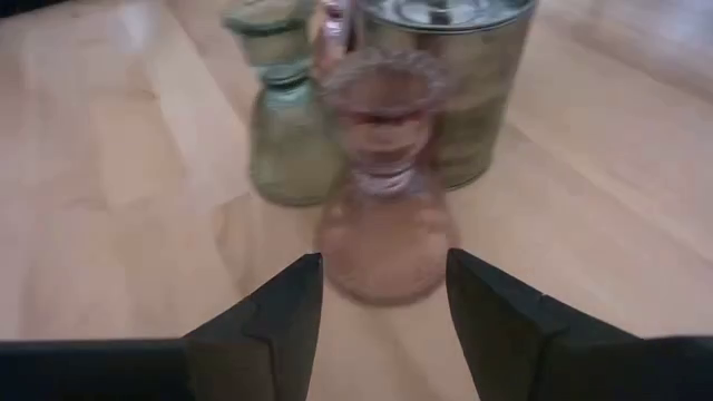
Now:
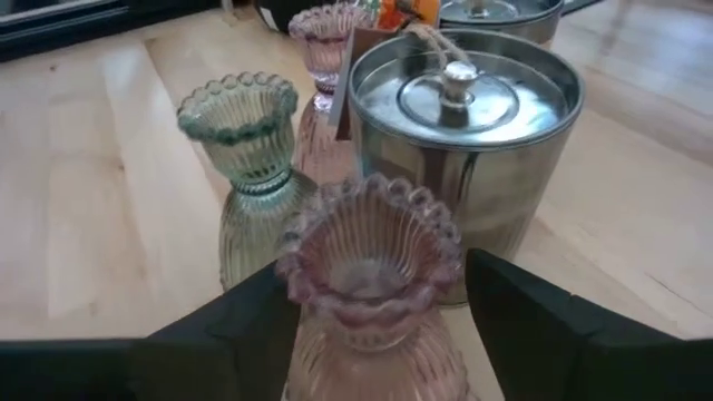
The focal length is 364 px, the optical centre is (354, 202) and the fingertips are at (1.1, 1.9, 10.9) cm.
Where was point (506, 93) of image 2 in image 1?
[474, 3]
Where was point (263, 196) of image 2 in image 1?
[287, 93]
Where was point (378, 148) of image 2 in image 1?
[379, 39]
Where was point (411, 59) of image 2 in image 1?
out of view
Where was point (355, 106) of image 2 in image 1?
[362, 6]
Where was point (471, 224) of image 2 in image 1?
[450, 103]
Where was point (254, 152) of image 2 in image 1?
[283, 45]
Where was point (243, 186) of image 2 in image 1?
[272, 81]
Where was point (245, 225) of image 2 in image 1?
[273, 121]
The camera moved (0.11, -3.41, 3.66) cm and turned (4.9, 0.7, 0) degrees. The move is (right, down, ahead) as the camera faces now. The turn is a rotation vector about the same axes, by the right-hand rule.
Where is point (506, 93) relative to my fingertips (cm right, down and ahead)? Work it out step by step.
Match in image 1: (474, 3)
Lens distortion: small
With the camera's turn undone = (474, 3) rotated by (-4.9, -0.7, 0) degrees = (464, 42)
Parallax in y = 42 - 93 = -51 px
Pixels from centre = 42 - 202 = -160 px
Depth = (focal length * move down - pixels from centre * move ahead) / parallax = (364 * (-3.41) - (-160) * 3.66) / (-51) = (-1241.24 - (-585.6)) / (-51) = -655.64 / (-51) = 12.9 cm
Right of the camera = (x - centre x) * depth / focal length = (506 - 354) * 12.9 / 364 = 5.4 cm
Down from the camera = (y - centre y) * depth / focal length = (93 - 202) * 12.9 / 364 = -3.9 cm
Offset = (right, down, depth) - fingertips = (5.4, -3.9, 12.9) - (1.1, 1.9, 10.9) = (4.3, -5.8, 2.0) cm
Between the fingers? no
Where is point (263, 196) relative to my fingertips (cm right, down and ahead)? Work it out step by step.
Match in image 1: (287, 93)
Lens distortion: small
With the camera's turn undone = (287, 93) rotated by (-4.9, -0.7, 0) degrees = (284, 126)
Parallax in y = 126 - 196 = -70 px
Pixels from centre = 126 - 202 = -76 px
Depth = (focal length * move down - pixels from centre * move ahead) / parallax = (364 * (-3.41) - (-76) * 3.66) / (-70) = (-1241.24 - (-278.16)) / (-70) = -963.08 / (-70) = 13.8 cm
Right of the camera = (x - centre x) * depth / focal length = (263 - 354) * 13.8 / 364 = -3.4 cm
Down from the camera = (y - centre y) * depth / focal length = (196 - 202) * 13.8 / 364 = -0.2 cm
Offset = (right, down, depth) - fingertips = (-3.4, -0.2, 13.8) - (1.1, 1.9, 10.9) = (-4.5, -2.1, 2.9) cm
Between the fingers? no
